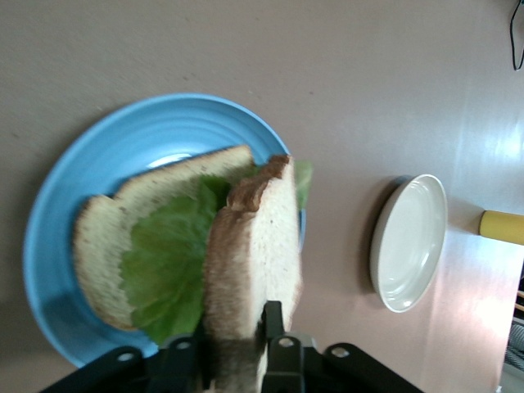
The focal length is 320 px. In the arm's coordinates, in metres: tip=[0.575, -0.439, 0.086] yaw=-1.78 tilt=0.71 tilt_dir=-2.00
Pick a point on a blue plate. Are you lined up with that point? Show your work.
Blue plate: at (155, 131)
Spot straight below the gripper: (193, 282)
Gap right in the picture ≈ -0.004 m
Gap up in the picture ≈ 0.096 m
Picture right, in the arm's axes = (cos(yaw), sin(yaw)) = (cos(-1.78), sin(-1.78)) = (-0.208, -0.978)
Picture up, in the arm's axes = (-sin(yaw), cos(yaw)) = (0.978, -0.208)
Move = gap right * picture right + gap up * picture up = -0.004 * (-0.208, -0.978) + 0.096 * (0.978, -0.208) = (0.095, -0.016) m
Target = tip + move = (0.575, -0.439) + (0.095, -0.016) = (0.670, -0.455) m
Distance to move = sqrt(0.095^2 + (-0.016)^2) = 0.096 m
Lined up (within 0.02 m)? 0.096 >= 0.02, so no
